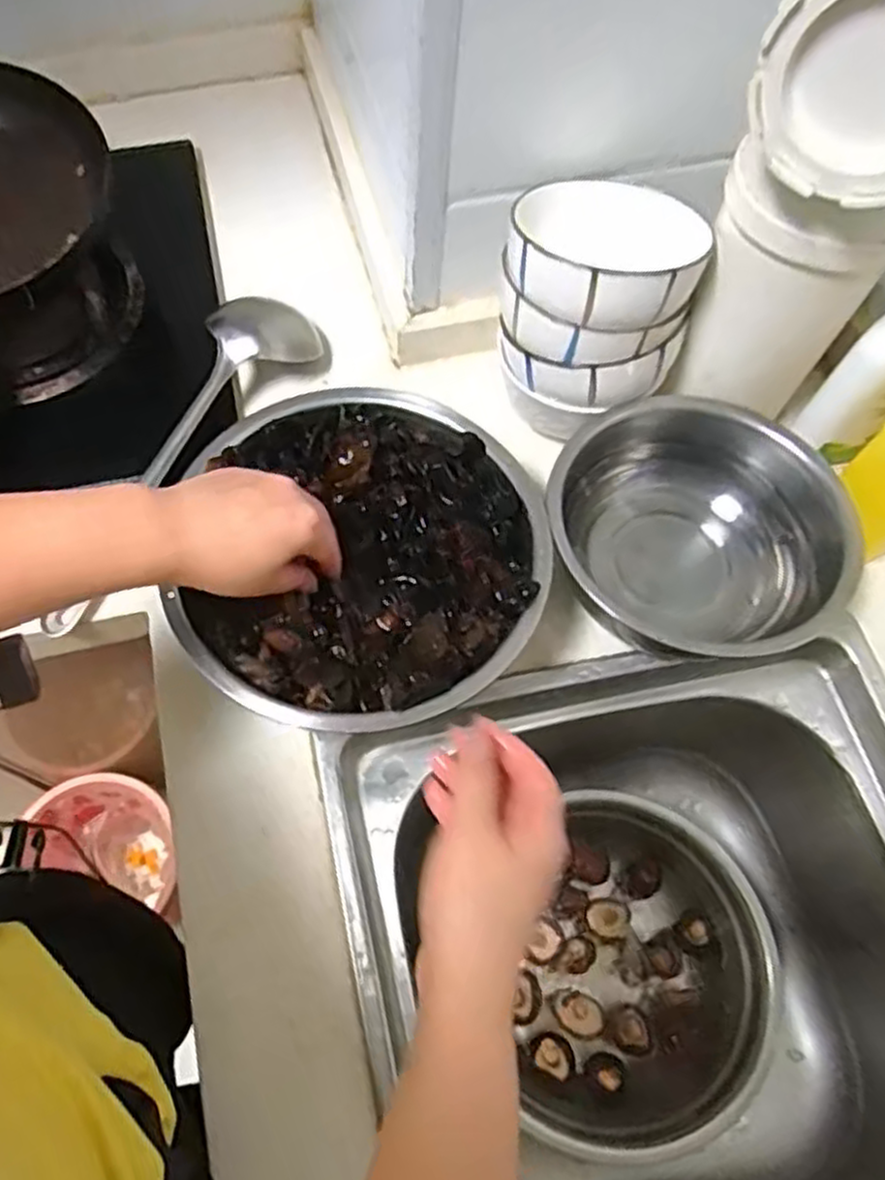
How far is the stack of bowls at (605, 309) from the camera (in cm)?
53.3
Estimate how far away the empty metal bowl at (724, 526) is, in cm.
52.9
